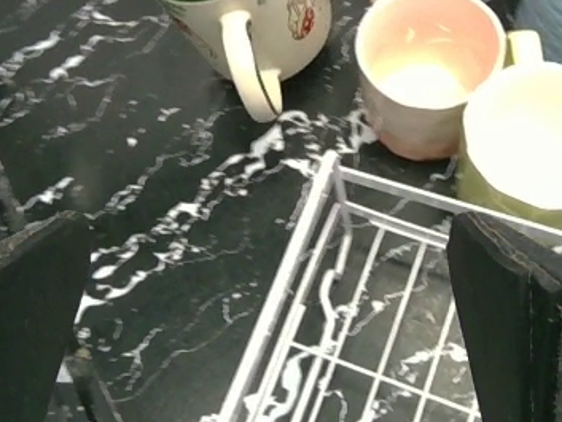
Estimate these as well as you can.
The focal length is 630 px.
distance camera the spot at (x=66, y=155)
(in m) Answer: Depth: 0.482 meters.
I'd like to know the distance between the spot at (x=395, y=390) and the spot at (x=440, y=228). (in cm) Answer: 10.7 centimeters or so.
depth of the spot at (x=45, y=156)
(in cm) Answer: 48.4 centimeters from the camera.
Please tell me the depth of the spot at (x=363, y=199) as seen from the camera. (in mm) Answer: 431 millimeters.
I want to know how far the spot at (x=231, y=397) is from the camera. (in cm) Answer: The spot at (x=231, y=397) sits about 26.3 centimeters away.
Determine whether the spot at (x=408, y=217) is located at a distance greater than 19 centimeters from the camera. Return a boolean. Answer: True
